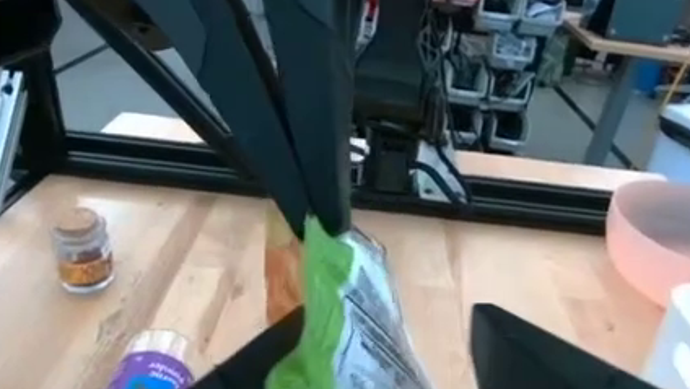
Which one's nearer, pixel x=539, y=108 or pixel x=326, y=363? Pixel x=326, y=363, I think.
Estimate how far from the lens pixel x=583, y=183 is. Close to 0.642m.
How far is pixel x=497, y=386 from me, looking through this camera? It's roughly 0.089m from the lens.
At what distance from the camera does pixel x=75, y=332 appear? Somewhere near 0.363m.
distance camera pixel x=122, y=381 Pixel x=122, y=381 sits about 0.277m away.
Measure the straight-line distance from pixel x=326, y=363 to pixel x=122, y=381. The distance is about 0.246m.
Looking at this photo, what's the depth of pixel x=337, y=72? The camera is 0.101m from pixel x=337, y=72.
